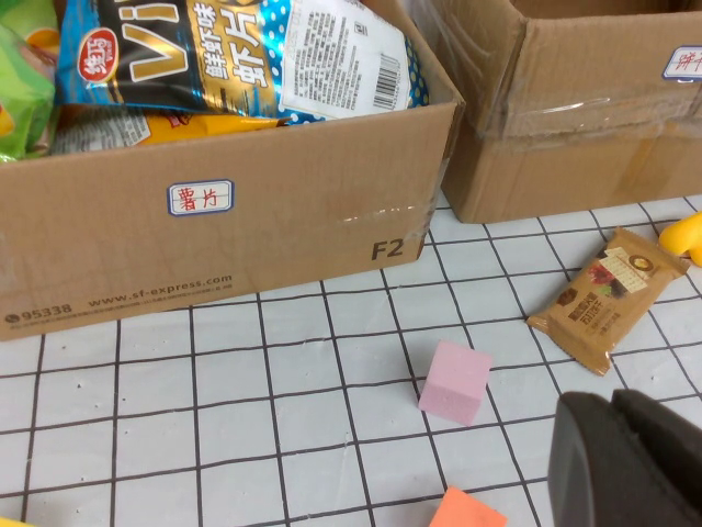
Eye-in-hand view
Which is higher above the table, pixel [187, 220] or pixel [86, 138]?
The one that's higher is pixel [86, 138].
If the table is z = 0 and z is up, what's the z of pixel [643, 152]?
Pixel [643, 152] is 2.6in above the table.
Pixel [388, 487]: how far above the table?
Measured up from the table, pixel [388, 487] is at 0.0in.
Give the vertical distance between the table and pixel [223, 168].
Relative to the table, the height of pixel [223, 168] is 4.9in.
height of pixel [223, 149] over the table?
Measured up from the table, pixel [223, 149] is at 5.4in.
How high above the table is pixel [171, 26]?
Relative to the table, the height of pixel [171, 26] is 7.3in.
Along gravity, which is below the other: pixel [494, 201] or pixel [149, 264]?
The one that's lower is pixel [494, 201].
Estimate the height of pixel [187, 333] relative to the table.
Relative to the table, the height of pixel [187, 333] is 0.0in.
